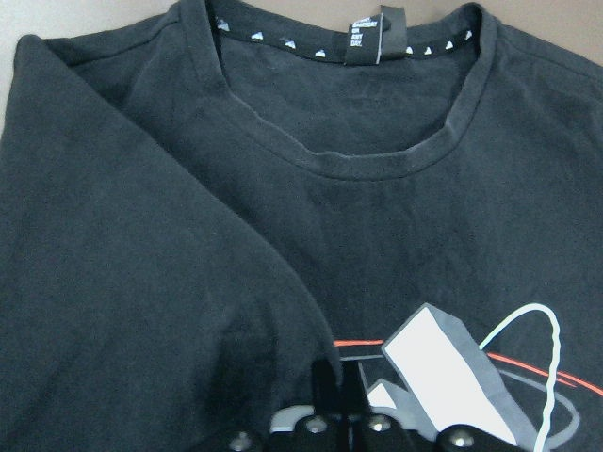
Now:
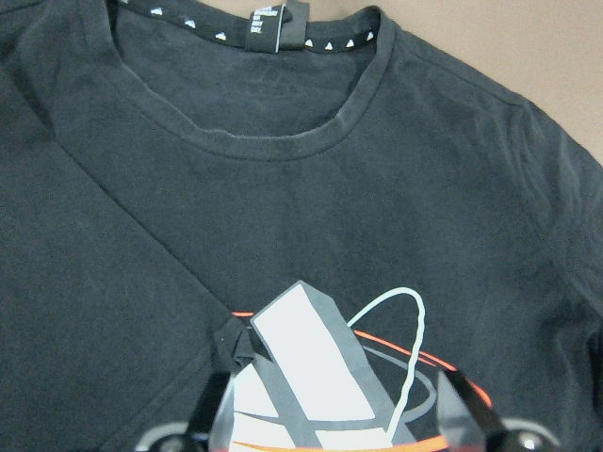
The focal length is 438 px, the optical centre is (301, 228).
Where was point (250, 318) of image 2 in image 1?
[380, 346]
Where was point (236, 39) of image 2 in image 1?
[335, 54]
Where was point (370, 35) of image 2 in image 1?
[469, 33]
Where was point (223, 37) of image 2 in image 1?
[323, 54]
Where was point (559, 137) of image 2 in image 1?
out of view
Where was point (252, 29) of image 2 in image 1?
[352, 43]
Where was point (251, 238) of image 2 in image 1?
[373, 261]
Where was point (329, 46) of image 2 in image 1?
[428, 51]
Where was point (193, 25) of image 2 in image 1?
[293, 46]
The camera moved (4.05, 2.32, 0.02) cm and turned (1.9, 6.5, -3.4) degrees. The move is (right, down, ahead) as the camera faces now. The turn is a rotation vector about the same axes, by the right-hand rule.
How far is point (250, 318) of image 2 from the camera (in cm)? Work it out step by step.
In image 1: (380, 346)
Lens distortion: small
Without the rotation = (380, 346) rotated by (-1.9, -6.5, 3.4) degrees = (323, 363)
Parallax in x = 323 - 250 = 73 px
Pixels from centre = 323 - 301 = 22 px
Depth = (focal length * move right - pixels from centre * move ahead) / parallax = (438 * 4.05 - 22 * 0.02) / 73 = (1773.9 - 0.44) / 73 = 1773.46 / 73 = 24.3 cm
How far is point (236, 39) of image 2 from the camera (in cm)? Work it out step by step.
In image 1: (335, 54)
Lens distortion: small
Without the rotation = (335, 54) rotated by (-1.9, -6.5, 3.4) degrees = (295, 72)
Parallax in x = 295 - 236 = 59 px
Pixels from centre = 295 - 301 = -6 px
Depth = (focal length * move right - pixels from centre * move ahead) / parallax = (438 * 4.05 - (-6) * 0.02) / 59 = (1773.9 - (-0.12)) / 59 = 1774.02 / 59 = 30.1 cm
